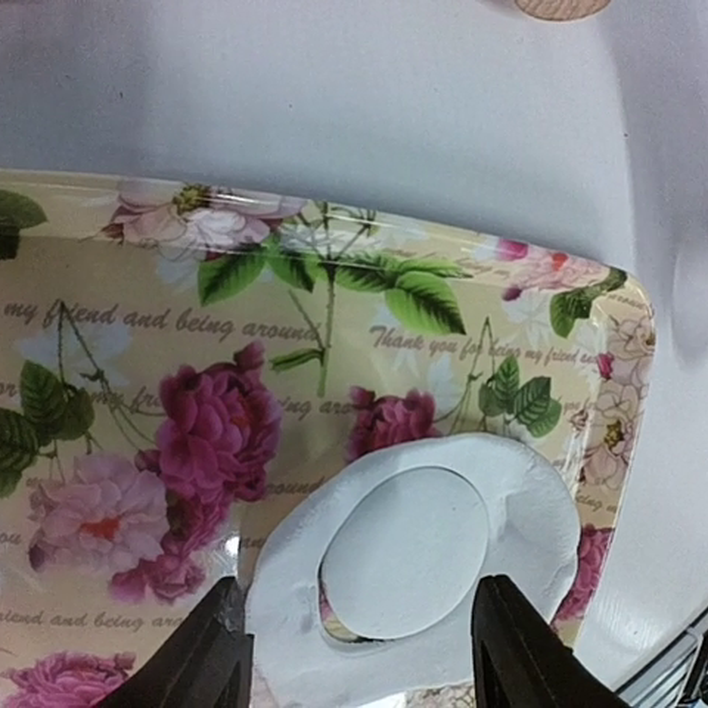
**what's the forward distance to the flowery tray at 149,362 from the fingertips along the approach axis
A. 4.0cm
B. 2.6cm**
B

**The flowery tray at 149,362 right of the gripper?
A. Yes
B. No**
B

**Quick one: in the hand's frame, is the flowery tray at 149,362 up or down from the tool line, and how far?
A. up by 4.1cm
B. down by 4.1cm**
A

